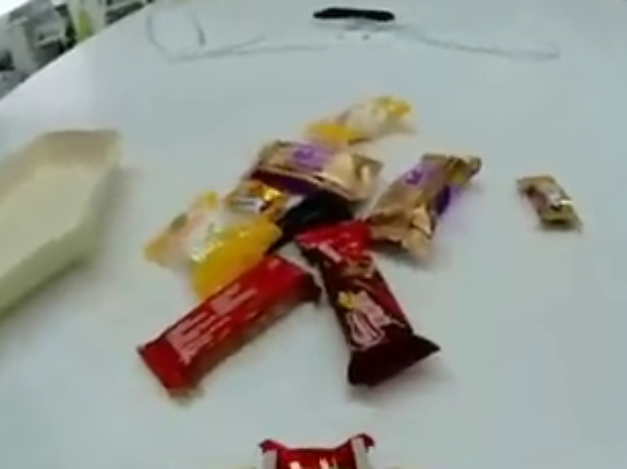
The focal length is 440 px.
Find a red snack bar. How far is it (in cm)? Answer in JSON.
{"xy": [271, 287], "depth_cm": 19.7}
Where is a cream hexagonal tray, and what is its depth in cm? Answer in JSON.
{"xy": [25, 220], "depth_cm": 29.2}
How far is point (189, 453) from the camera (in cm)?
16.1
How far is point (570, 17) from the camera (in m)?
0.511
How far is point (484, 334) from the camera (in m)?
0.181
